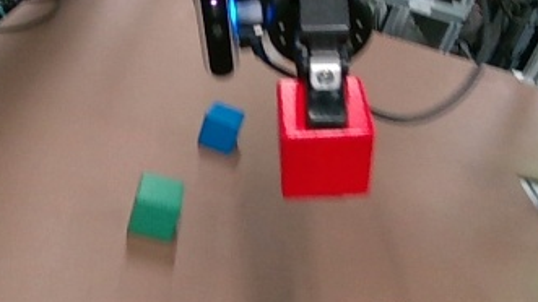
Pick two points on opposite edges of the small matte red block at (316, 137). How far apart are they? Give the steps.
True size ≈ 6.3 cm
Opposite edges: (280, 139), (373, 135)
Size in the image = √((373 - 280)² + (139 - 135)²) = 93 px
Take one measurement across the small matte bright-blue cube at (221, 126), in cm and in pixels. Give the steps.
True size ≈ 6.7 cm
Opposite edges: (214, 150), (229, 105)
Size in the image = √((229 - 214)² + (150 - 105)²) = 47 px
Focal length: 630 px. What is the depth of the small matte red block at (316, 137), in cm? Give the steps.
Depth = focal length × true size / size in the image = 630 × 6.3 / 93 = 42.7 cm
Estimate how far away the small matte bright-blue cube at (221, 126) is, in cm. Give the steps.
Depth = focal length × true size / size in the image = 630 × 6.7 / 47 = 89.8 cm
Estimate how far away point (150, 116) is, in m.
0.941
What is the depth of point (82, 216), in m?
0.700
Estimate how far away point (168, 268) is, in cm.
66.4
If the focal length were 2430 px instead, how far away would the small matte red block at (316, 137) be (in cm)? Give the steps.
Depth = focal length × true size / size in the image = 2430 × 6.3 / 93 = 164.6 cm
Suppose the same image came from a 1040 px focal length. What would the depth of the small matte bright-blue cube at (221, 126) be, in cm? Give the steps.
Depth = focal length × true size / size in the image = 1040 × 6.7 / 47 = 148.3 cm
